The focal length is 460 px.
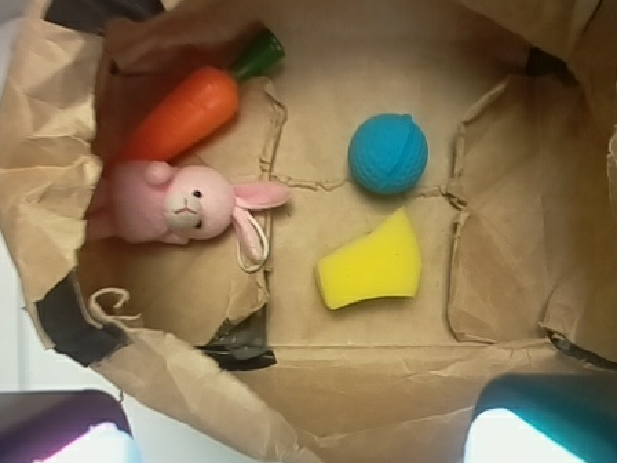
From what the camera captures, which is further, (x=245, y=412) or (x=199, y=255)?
(x=199, y=255)

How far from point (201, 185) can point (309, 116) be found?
77 millimetres

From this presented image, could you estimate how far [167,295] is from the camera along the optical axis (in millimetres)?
243

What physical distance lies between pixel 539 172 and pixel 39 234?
24.6 cm

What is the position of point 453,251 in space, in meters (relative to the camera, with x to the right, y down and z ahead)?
(0.079, 0.011, 0.248)

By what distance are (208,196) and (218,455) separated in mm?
142

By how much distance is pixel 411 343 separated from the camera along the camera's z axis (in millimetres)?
248

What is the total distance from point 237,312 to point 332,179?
9.0 cm

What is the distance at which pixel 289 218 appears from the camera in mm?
254

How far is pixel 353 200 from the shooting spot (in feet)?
0.844

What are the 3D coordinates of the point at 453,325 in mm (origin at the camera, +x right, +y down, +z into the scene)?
(79, 51, 247)

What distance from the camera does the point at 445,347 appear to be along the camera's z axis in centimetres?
24.2

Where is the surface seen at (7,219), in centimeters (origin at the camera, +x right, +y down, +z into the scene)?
(-10.0, -0.4, 14.4)

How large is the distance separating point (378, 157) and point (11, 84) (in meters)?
0.156

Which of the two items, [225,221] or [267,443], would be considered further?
[225,221]

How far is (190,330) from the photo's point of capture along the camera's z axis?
9.54 inches

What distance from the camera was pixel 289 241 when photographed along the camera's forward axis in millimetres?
253

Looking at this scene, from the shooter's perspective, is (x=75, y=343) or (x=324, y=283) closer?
(x=75, y=343)

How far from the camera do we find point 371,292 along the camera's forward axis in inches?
8.94

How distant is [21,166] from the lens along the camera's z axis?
0.154m

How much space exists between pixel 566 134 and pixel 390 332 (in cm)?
14.3
